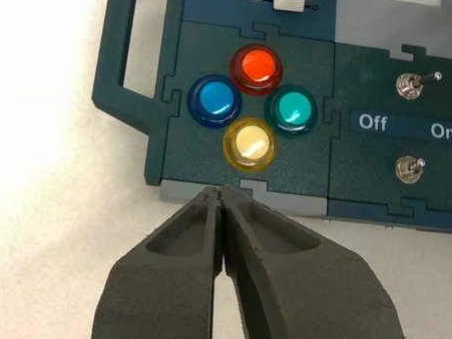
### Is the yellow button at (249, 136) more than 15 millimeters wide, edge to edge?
Yes

